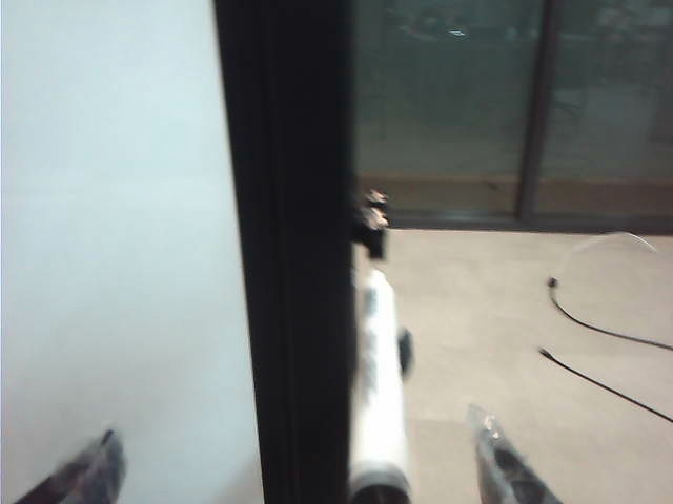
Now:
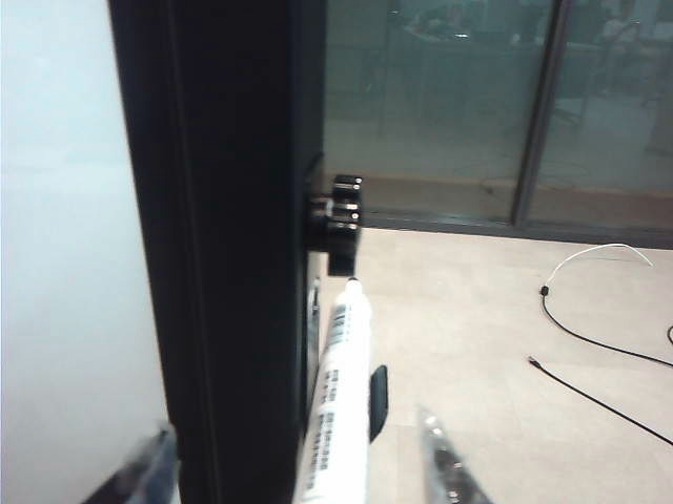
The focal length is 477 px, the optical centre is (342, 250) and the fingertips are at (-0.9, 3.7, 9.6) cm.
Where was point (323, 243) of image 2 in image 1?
[362, 233]
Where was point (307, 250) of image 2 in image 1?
[352, 242]
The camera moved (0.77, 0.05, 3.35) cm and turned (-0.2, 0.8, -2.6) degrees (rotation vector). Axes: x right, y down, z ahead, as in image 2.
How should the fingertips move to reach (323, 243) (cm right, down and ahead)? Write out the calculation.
Same point in image 1: (362, 233)
Lens distortion: small
With the camera's turn undone = (362, 233) rotated by (0.2, -0.8, 2.6) degrees = (356, 232)
Disparity in x = 356 - 323 = 33 px
Pixels from centre = 356 - 342 = 14 px
Depth = (focal length × move right - pixels from centre × move ahead) / disparity = (477 × 0.77 - 14 × 3.35) / 33 = (367.29 - 46.9) / 33 = 320.39 / 33 = 9.7 cm
Right of the camera = (x - centre x) × depth / focal length = (323 - 342) × 9.7 / 477 = -0.4 cm
Down from the camera = (y - centre y) × depth / focal length = (243 - 250) × 9.7 / 477 = -0.1 cm
From the fingertips = (right, down, depth) - fingertips = (-0.4, -0.1, 9.7) - (-0.9, 3.7, 9.6) = (0.5, -3.8, 0.1) cm
Between the fingers? no
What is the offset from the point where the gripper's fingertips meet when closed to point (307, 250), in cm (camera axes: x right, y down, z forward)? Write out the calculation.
Same point in image 1: (352, 242)
Lens distortion: small
With the camera's turn undone = (352, 242) rotated by (0.2, -0.8, 2.6) degrees = (346, 241)
Disparity in x = 346 - 307 = 39 px
Pixels from centre = 346 - 342 = 4 px
Depth = (focal length × move right - pixels from centre × move ahead) / disparity = (477 × 0.77 - 4 × 3.35) / 39 = (367.29 - 13.4) / 39 = 353.89 / 39 = 9.1 cm
Right of the camera = (x - centre x) × depth / focal length = (307 - 342) × 9.1 / 477 = -0.7 cm
Down from the camera = (y - centre y) × depth / focal length = (250 - 250) × 9.1 / 477 = 0.0 cm
From the fingertips = (right, down, depth) - fingertips = (-0.7, 0.0, 9.1) - (-0.9, 3.7, 9.6) = (0.2, -3.7, -0.5) cm
Between the fingers? no
